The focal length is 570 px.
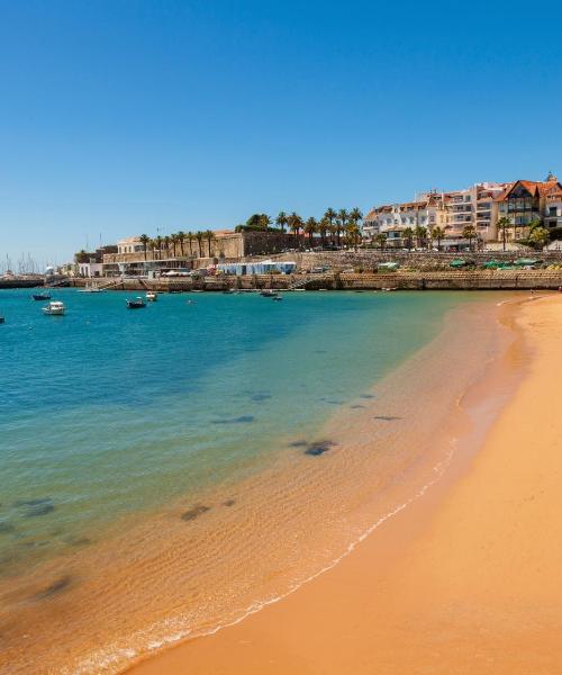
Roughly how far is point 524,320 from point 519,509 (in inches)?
1528

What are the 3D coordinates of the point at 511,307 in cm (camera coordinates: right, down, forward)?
(2375, -306, 5856)

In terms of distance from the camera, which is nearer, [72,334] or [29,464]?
[29,464]

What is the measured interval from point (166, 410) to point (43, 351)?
2204cm

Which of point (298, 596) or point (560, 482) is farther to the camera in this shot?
point (560, 482)

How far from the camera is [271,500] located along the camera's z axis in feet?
38.6

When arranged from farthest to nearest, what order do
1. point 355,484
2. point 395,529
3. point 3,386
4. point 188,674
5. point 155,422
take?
1. point 3,386
2. point 155,422
3. point 355,484
4. point 395,529
5. point 188,674

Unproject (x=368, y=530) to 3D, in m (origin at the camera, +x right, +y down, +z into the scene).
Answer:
(1.57, 3.48, 10.27)

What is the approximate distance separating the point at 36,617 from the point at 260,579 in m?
3.21

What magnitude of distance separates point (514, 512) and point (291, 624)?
5225mm

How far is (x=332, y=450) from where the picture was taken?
49.0ft

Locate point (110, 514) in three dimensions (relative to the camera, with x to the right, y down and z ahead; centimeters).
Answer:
(-338, 352, 1131)

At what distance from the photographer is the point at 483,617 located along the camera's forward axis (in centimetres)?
749

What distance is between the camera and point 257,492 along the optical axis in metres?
12.2

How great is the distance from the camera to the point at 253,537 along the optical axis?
33.1 feet

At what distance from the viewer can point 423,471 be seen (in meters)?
13.2

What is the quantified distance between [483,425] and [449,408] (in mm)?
2258

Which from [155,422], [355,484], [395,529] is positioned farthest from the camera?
[155,422]

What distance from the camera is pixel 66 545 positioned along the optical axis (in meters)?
10.1

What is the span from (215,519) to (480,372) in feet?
56.8

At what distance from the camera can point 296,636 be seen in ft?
24.0

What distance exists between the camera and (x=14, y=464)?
47.5 feet

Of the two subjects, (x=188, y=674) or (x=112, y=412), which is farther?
(x=112, y=412)
